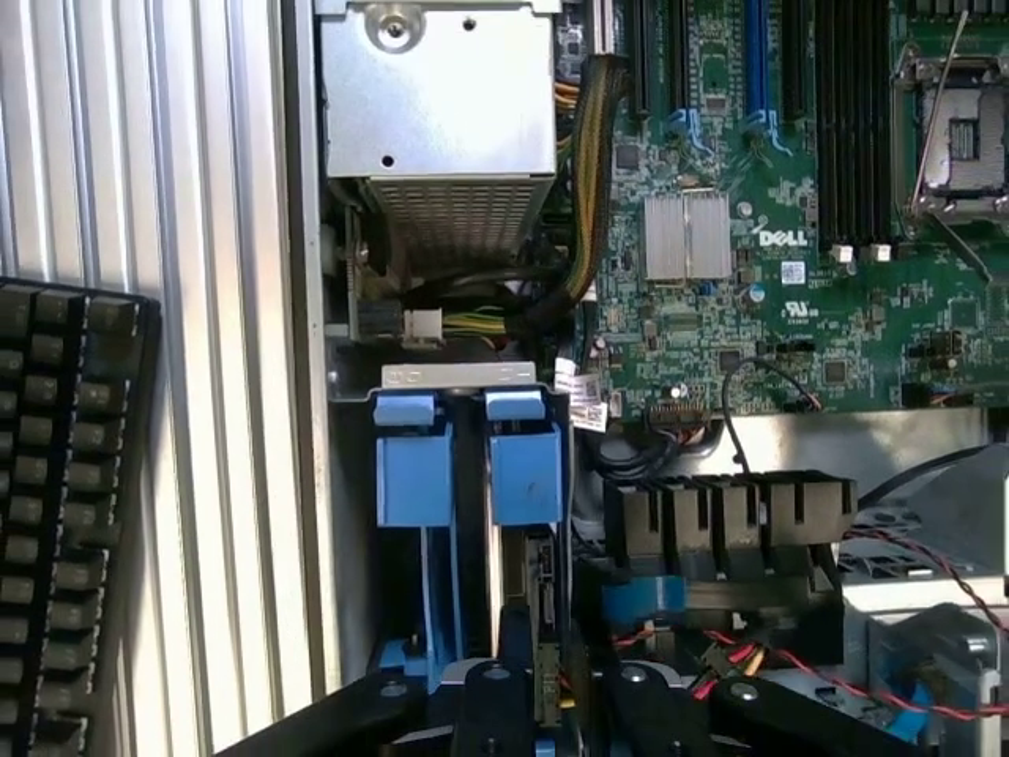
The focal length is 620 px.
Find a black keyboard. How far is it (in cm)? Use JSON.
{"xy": [79, 347], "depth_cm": 29.4}
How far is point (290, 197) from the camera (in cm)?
16.0
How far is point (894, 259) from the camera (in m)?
0.307
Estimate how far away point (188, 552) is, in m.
0.334
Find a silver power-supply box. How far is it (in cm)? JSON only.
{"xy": [439, 87], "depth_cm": 16.5}
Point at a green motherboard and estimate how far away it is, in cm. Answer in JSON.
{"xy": [880, 308], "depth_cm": 32.4}
